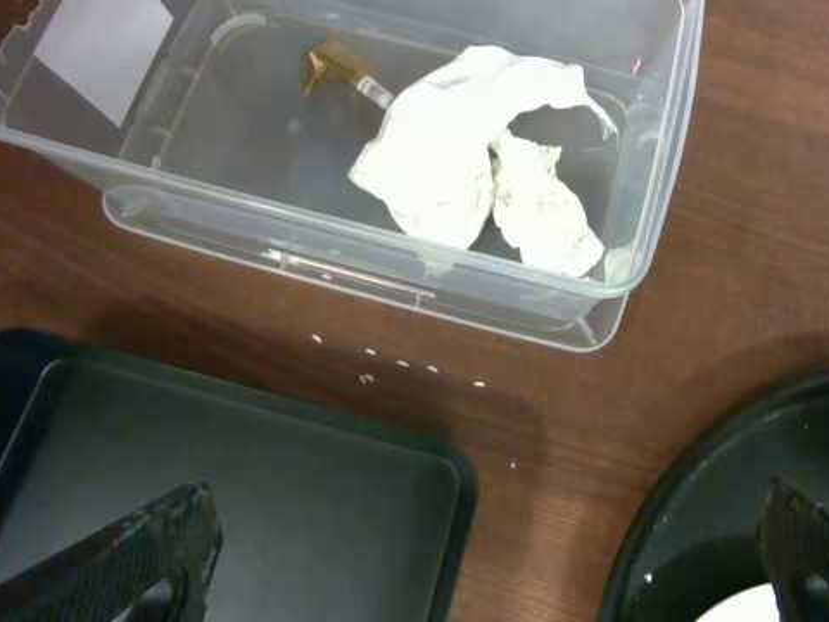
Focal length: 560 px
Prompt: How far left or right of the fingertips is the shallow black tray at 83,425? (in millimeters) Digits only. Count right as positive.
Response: -234

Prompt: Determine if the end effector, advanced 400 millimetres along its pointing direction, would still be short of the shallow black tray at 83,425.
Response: Nope.

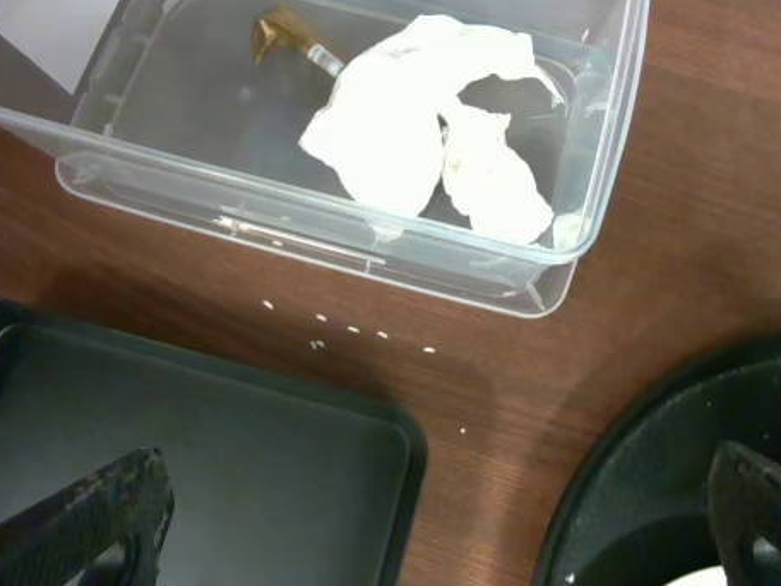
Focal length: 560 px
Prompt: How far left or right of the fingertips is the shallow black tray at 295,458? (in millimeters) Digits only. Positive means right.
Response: -82

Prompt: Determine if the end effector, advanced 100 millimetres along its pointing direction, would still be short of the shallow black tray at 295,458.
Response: Yep.

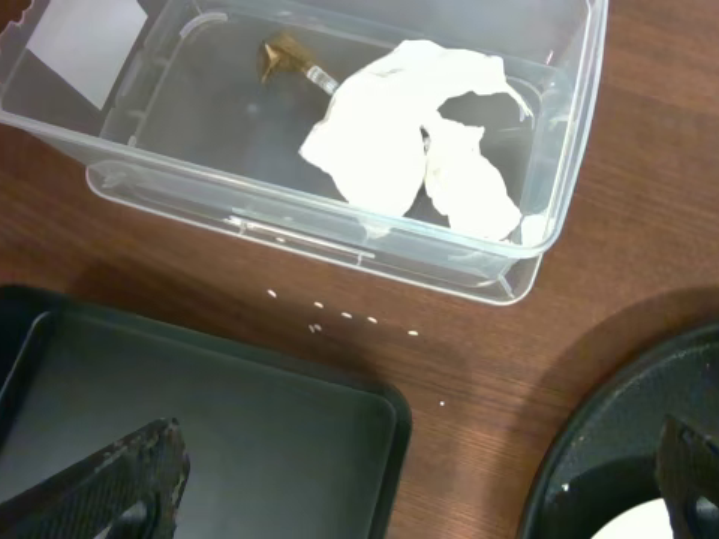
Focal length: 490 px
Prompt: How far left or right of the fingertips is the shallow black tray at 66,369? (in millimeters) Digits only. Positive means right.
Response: -236

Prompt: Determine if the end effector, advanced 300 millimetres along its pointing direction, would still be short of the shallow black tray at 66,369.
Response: Nope.

